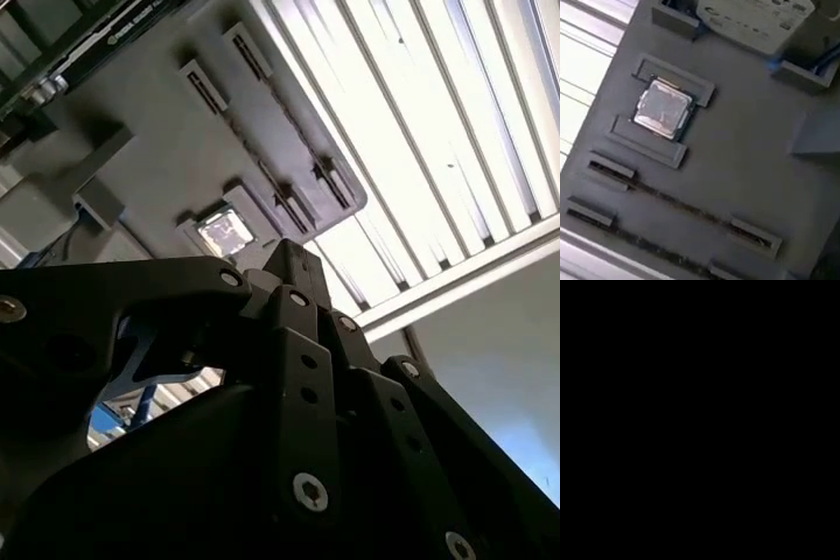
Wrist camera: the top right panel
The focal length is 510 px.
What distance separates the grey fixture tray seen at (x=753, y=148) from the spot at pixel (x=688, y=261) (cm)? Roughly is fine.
9 cm.
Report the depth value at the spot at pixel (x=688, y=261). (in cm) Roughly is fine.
36 cm.
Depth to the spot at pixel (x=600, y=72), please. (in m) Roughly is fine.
0.37 m.
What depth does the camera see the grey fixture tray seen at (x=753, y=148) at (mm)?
368 mm.
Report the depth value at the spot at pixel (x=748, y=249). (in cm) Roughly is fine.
36 cm.
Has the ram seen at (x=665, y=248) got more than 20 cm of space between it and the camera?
Yes.
